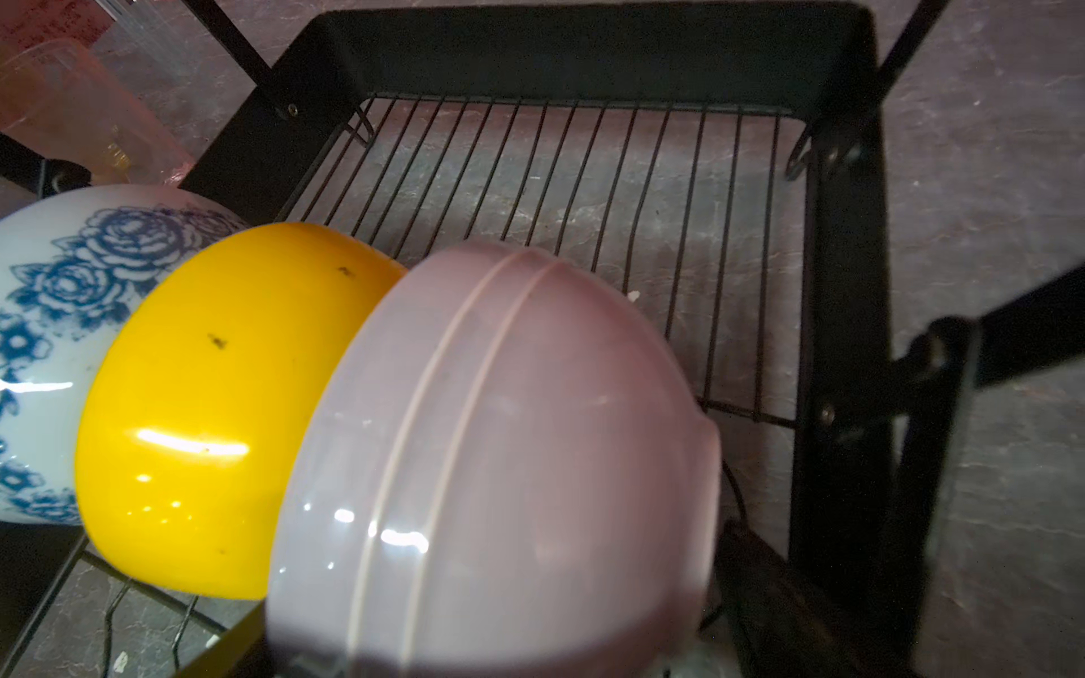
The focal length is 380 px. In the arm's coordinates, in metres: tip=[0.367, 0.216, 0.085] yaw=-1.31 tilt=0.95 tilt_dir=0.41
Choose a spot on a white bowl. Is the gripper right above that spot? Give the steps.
White bowl: pixel (435, 478)
Going straight down, the gripper lands at: (531, 547)
Offset right in the picture ≈ -0.004 m
Offset up in the picture ≈ 0.011 m
Picture right, in the arm's axes = (cos(yaw), sin(yaw)) = (cos(-1.31), sin(-1.31)) = (0.258, -0.966)
Picture up, in the arm's axes = (-sin(yaw), cos(yaw)) = (0.966, 0.258)
Move = offset right · picture right + offset up · picture up = -0.004 · (0.258, -0.966) + 0.011 · (0.966, 0.258) = (0.010, 0.007) m
New position = tip + move = (0.367, 0.216) + (0.010, 0.007) = (0.377, 0.223) m
Distance to move = √(0.010² + 0.007²) = 0.012 m
Lined up (within 0.02 m)? 0.012 < 0.02, so yes
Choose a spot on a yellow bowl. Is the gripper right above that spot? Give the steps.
Yellow bowl: pixel (224, 354)
Going straight down, the gripper lands at: (531, 547)
Offset right in the picture ≈ -0.059 m
Offset up in the picture ≈ 0.036 m
Picture right, in the arm's axes = (cos(yaw), sin(yaw)) = (cos(-1.31), sin(-1.31)) = (0.258, -0.966)
Picture up, in the arm's axes = (-sin(yaw), cos(yaw)) = (0.966, 0.258)
Move = offset right · picture right + offset up · picture up = -0.059 · (0.258, -0.966) + 0.036 · (0.966, 0.258) = (0.020, 0.066) m
New position = tip + move = (0.367, 0.216) + (0.020, 0.066) = (0.387, 0.282) m
Distance to move = √(0.020² + 0.066²) = 0.069 m
Lined up (within 0.02 m)? 0.069 ≥ 0.02, so no
